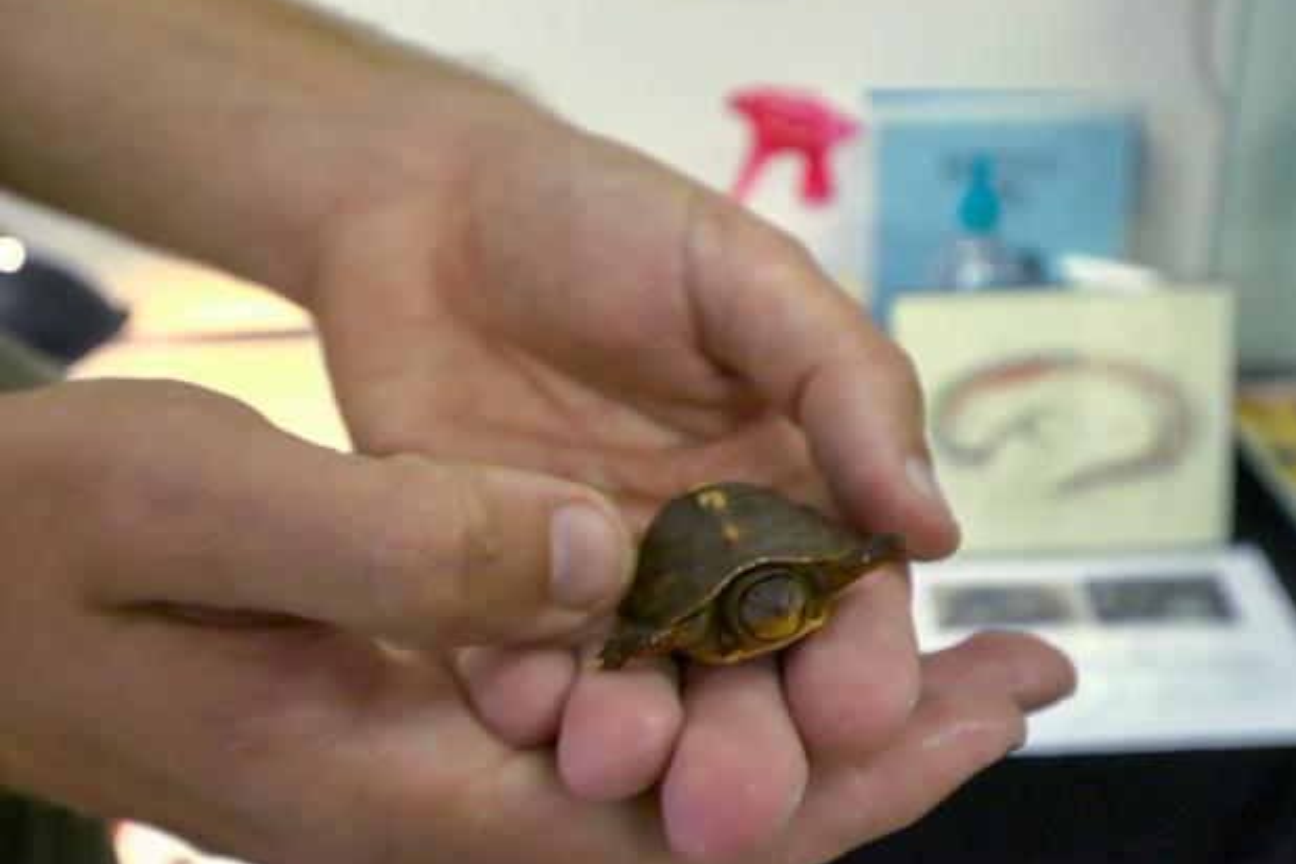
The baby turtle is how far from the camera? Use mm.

250 millimeters

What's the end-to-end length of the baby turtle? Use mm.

42 millimeters

